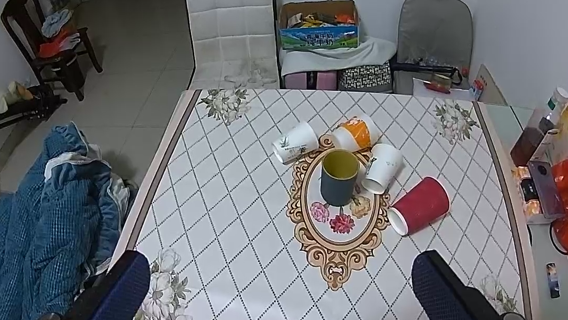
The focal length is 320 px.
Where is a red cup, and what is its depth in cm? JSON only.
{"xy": [420, 205], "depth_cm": 55.7}
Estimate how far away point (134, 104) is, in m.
2.058
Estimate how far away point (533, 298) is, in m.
0.461
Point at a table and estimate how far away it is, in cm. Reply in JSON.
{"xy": [235, 306], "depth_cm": 52.4}
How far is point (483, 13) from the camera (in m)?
1.164
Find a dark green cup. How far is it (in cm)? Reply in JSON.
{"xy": [338, 178], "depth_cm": 62.4}
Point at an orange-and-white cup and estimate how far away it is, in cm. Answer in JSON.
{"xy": [354, 131], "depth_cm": 68.5}
